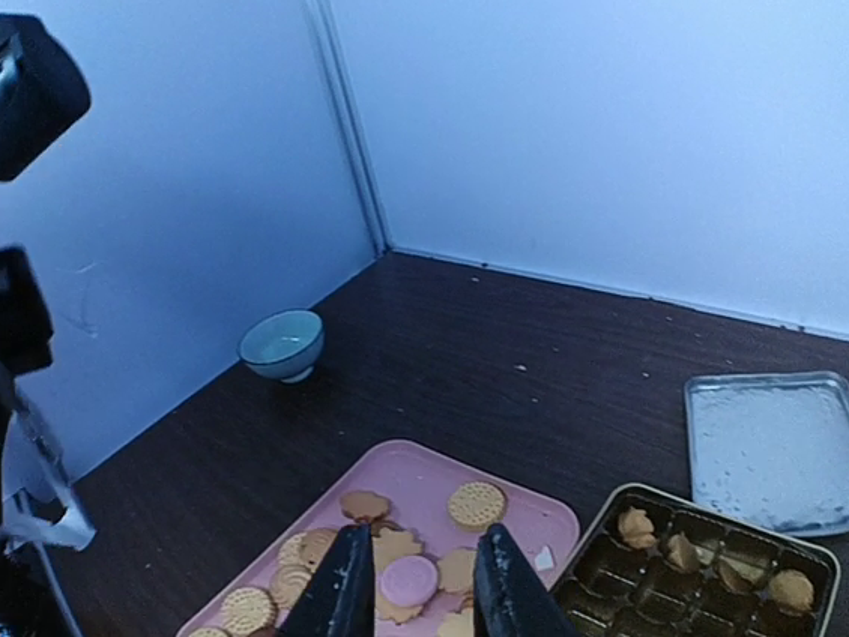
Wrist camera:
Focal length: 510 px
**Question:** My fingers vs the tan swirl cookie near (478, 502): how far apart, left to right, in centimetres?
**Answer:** Lining my fingers up with the tan swirl cookie near (478, 502) takes a sideways move of 5.1 cm to the right.

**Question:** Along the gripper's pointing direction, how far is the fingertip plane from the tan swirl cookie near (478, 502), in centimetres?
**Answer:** Depth-wise, along the approach, the tan swirl cookie near (478, 502) lies in front of the fingers by 22.5 cm.

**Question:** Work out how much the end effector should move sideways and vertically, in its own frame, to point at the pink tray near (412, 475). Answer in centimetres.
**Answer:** Aligning the claw with the pink tray near (412, 475) in the gripper's own frame takes 0.5 cm to the left and 26.8 cm down.

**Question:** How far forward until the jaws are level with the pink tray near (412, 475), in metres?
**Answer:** Along the gripper's pointing direction, the pink tray near (412, 475) lies ahead of the fingertips by 0.275 m.

